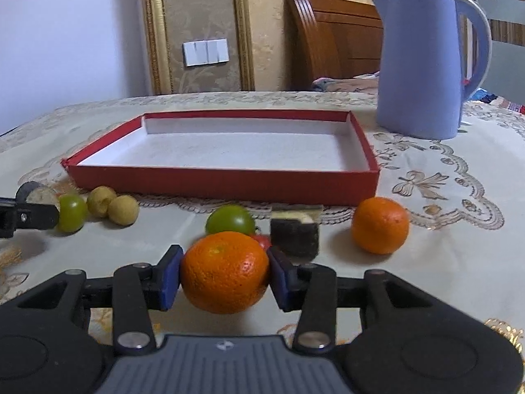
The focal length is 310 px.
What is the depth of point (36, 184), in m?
0.209
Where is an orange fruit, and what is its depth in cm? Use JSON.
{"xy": [224, 270], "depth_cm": 11.6}
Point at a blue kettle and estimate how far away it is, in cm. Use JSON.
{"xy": [423, 87], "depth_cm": 36.5}
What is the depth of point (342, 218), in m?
0.237
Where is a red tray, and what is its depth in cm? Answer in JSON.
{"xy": [290, 156], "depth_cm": 35.1}
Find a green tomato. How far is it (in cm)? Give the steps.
Pixel: (231, 218)
Opposite edges: (207, 219), (253, 220)
Apparent size = √((253 - 207)² + (220 - 219)²) = 46 px
Physical size ≈ 3.2 cm
Distance from the camera = focal length · physical size / apparent size = 310 · 3.2 / 46 = 21.6 cm
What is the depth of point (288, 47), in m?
1.274
